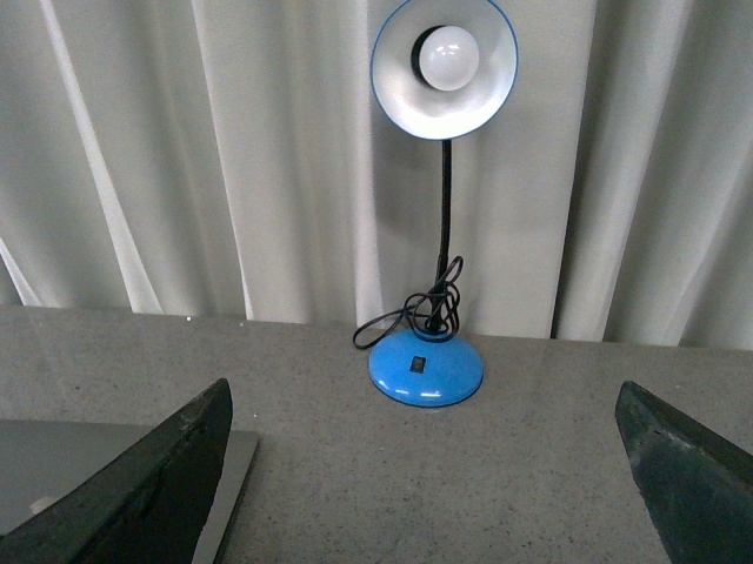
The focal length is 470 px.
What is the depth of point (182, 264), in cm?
64.6
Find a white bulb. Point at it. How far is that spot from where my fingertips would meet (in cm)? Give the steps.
Where the fingertips would meet: pixel (414, 393), depth ≈ 10.0 cm
White bulb: pixel (448, 58), depth ≈ 36.9 cm
Forward = object depth - fingertip depth = 36.9 - 10.0 = 26.9 cm
Right of the fingertips ≈ 4.9 cm
Down from the fingertips ≈ -20.5 cm
Total distance = √(forward² + right² + down²) = √(26.9² + 4.9² + (-20.5)²) = 34.2 cm
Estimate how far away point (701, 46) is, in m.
0.468
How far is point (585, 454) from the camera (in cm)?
45.8
